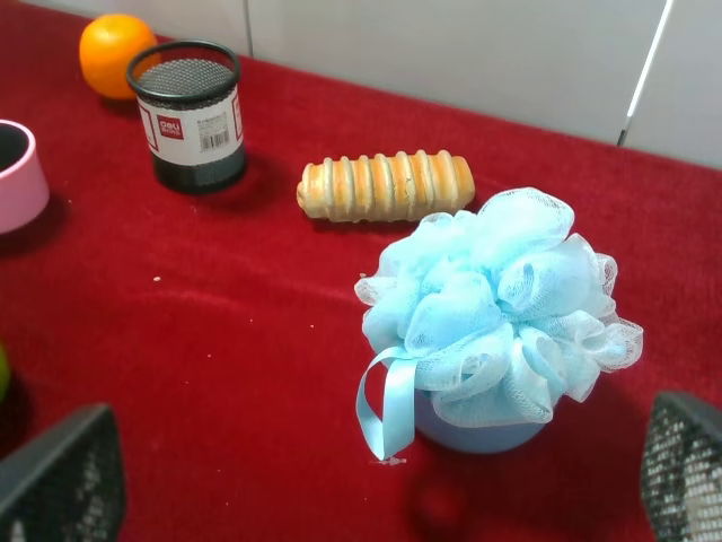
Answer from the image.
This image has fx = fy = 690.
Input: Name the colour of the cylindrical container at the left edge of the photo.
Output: Pink
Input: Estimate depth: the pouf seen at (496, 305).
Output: The pouf seen at (496, 305) sits about 14.7 in away.
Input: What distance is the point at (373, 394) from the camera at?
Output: Estimated at 17.5 in.
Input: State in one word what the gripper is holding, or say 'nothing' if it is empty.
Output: Nothing
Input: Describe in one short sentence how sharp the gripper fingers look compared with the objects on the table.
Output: The gripper fingers are blurry, while the objects on the table look sharper.
